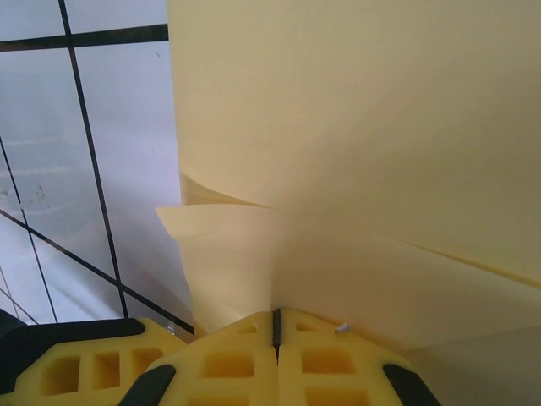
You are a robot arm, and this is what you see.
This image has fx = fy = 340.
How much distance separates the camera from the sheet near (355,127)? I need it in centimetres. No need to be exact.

about 6 cm

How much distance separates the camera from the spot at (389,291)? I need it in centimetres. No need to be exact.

about 7 cm

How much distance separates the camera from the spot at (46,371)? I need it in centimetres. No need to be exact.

about 9 cm

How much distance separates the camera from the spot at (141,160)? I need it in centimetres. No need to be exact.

about 11 cm

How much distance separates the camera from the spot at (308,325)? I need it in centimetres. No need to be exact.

about 8 cm

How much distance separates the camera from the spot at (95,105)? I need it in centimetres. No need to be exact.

about 12 cm

